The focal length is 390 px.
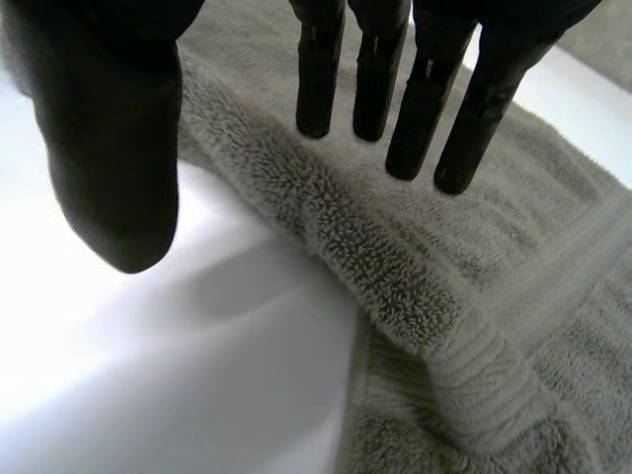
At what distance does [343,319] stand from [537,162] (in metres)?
0.226

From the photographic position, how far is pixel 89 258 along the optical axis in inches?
6.15

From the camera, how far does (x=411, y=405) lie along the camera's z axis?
0.152 meters

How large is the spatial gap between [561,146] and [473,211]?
0.456 ft

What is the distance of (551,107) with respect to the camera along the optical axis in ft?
1.422

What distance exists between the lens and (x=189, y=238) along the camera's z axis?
0.567 feet

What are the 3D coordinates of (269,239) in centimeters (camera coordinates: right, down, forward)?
(-2.0, 0.3, 18.2)

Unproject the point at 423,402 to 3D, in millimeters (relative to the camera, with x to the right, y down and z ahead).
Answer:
(43, 66, 152)

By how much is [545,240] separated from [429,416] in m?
0.153

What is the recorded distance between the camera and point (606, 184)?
303 millimetres

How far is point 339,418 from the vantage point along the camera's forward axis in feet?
0.482

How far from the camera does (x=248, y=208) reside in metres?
0.189

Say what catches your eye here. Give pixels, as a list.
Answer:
- woven band [494, 385]

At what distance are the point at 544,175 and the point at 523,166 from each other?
18 mm

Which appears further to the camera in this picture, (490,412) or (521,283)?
(521,283)

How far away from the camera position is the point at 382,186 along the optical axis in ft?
0.756

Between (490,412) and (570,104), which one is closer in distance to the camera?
(490,412)

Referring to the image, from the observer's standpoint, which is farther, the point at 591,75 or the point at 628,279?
the point at 591,75
